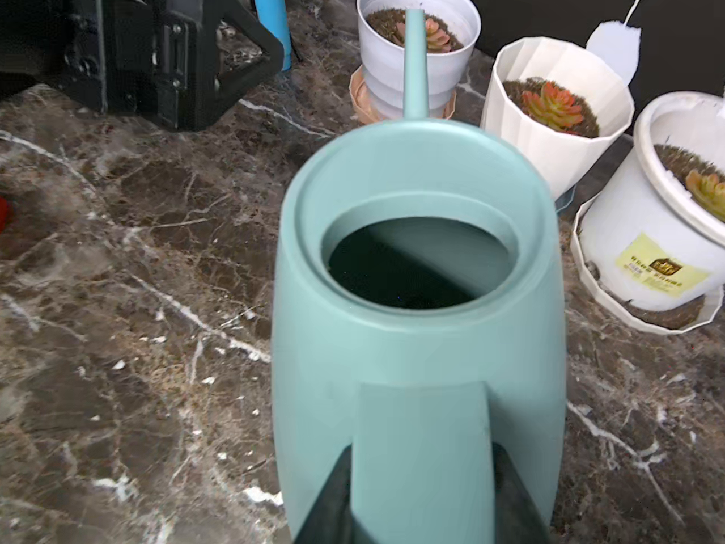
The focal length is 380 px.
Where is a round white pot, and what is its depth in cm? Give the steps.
Pixel: (561, 154)
Opposite edges: (499, 52), (601, 152)
Apparent span = √((601 - 499)² + (152 - 52)²) = 143 px
Real span ≈ 14.0 cm
Depth = focal length · real span / apparent span = 380 · 14.0 / 143 = 37.2 cm
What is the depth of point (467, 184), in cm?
11.0
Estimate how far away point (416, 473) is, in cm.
7.1
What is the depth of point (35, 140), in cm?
38.8
